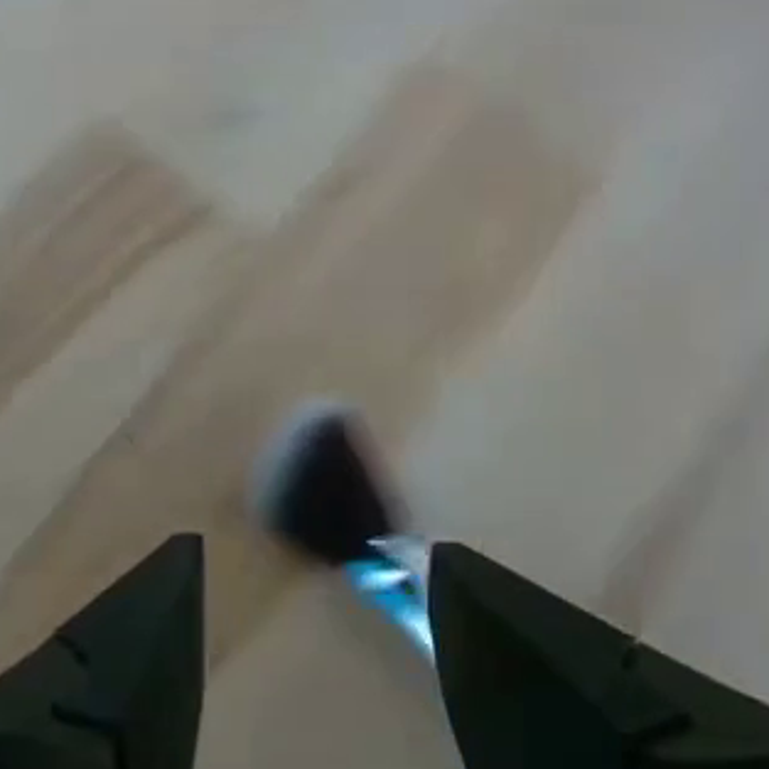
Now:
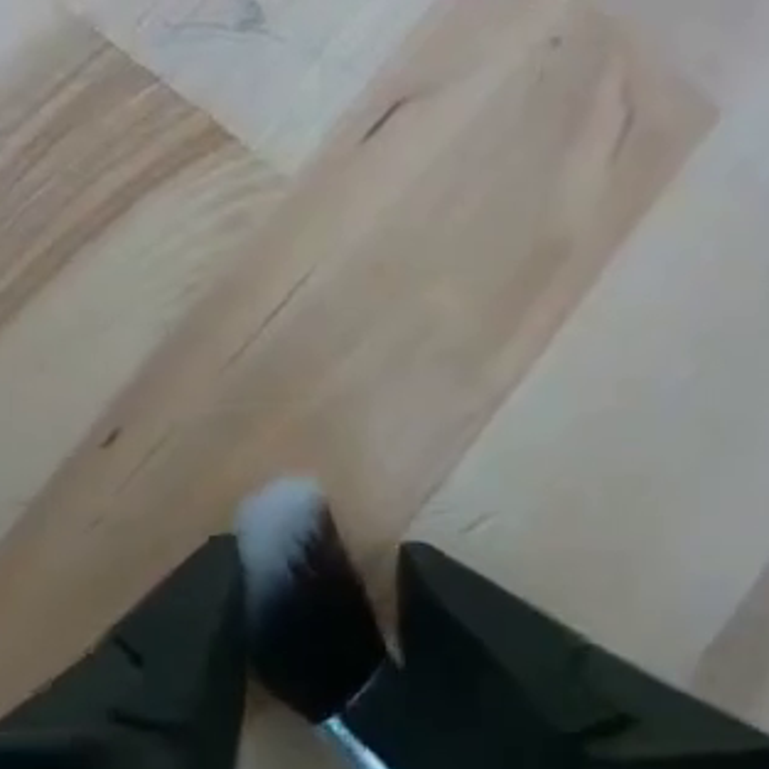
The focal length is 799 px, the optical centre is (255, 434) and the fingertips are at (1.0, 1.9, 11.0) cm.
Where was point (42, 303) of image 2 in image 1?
[84, 333]
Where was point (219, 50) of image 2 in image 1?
[215, 141]
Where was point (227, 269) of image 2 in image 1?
[226, 299]
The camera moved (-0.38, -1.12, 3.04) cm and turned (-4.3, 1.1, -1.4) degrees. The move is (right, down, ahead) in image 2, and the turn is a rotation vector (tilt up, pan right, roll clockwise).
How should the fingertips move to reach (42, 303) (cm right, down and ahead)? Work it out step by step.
In image 1: (84, 333)
Lens distortion: small
With the camera's turn undone = (84, 333) rotated by (4.3, -1.1, 1.4) degrees = (69, 266)
Disparity in y = 266 - 303 = -37 px
Pixels from centre = 266 - 434 = -168 px
Depth = (focal length * move down - pixels from centre * move ahead) / disparity = (799 * (-1.12) - (-168) * 3.04) / (-37) = (-894.88 - (-510.72)) / (-37) = -384.16 / (-37) = 10.4 cm
Right of the camera = (x - centre x) * depth / focal length = (42 - 255) * 10.4 / 799 = -2.8 cm
Down from the camera = (y - centre y) * depth / focal length = (303 - 434) * 10.4 / 799 = -1.7 cm
From the fingertips = (right, down, depth) - fingertips = (-2.8, -1.7, 10.4) - (1.0, 1.9, 11.0) = (-3.8, -3.6, -0.6) cm
Between the fingers? no
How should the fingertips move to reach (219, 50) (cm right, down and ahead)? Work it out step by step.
In image 1: (215, 141)
Lens distortion: small
With the camera's turn undone = (215, 141) rotated by (4.3, -1.1, 1.4) degrees = (206, 69)
Disparity in y = 69 - 50 = 19 px
Pixels from centre = 69 - 434 = -365 px
Depth = (focal length * move down - pixels from centre * move ahead) / disparity = (799 * (-1.12) - (-365) * 3.04) / 19 = (-894.88 - (-1109.6)) / 19 = 214.72 / 19 = 11.3 cm
Right of the camera = (x - centre x) * depth / focal length = (219 - 255) * 11.3 / 799 = -0.5 cm
Down from the camera = (y - centre y) * depth / focal length = (50 - 434) * 11.3 / 799 = -5.4 cm
From the fingertips = (right, down, depth) - fingertips = (-0.5, -5.4, 11.3) - (1.0, 1.9, 11.0) = (-1.5, -7.3, 0.3) cm
Between the fingers? no
